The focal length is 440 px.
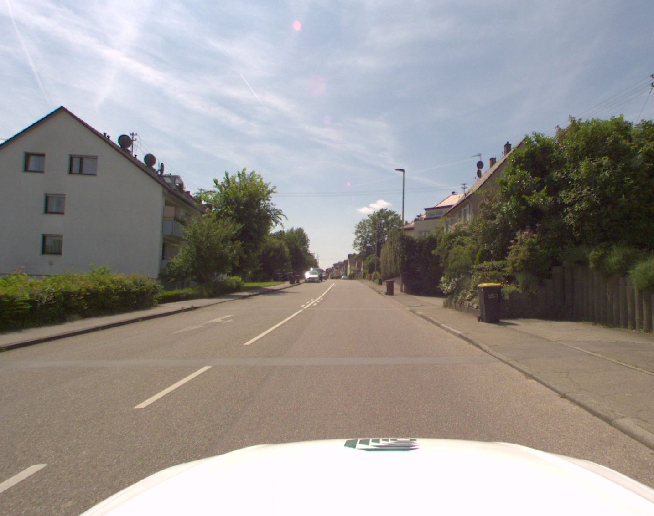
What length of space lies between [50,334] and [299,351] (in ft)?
21.2

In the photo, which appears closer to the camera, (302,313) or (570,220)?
(570,220)

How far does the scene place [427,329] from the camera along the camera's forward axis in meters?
11.6

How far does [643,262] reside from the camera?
959cm

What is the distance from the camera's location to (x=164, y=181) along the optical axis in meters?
37.4

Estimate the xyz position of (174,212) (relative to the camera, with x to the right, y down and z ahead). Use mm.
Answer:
(-11114, -3345, 34781)

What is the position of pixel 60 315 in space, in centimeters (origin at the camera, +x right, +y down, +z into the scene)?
(-749, 164, 1357)

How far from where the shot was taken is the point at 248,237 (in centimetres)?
3486

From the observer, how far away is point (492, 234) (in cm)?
1557

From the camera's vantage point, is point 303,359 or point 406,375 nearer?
point 406,375

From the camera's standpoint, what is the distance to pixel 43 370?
7.72m

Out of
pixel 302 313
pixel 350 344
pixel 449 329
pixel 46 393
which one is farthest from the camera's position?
pixel 302 313

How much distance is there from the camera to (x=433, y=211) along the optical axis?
209 feet

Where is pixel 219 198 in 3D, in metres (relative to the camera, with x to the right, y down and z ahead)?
(-8.35, -4.70, 36.83)

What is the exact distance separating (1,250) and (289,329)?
27.3m

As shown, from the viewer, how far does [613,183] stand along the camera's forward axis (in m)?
11.1

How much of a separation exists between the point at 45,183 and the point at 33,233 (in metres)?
3.29

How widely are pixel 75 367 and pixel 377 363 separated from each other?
5.07 metres

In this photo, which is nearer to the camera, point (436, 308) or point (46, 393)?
point (46, 393)

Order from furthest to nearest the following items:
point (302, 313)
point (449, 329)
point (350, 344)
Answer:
point (302, 313) > point (449, 329) > point (350, 344)

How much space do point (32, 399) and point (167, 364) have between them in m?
2.29

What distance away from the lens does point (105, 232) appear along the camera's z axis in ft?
101

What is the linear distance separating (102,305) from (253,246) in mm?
19638
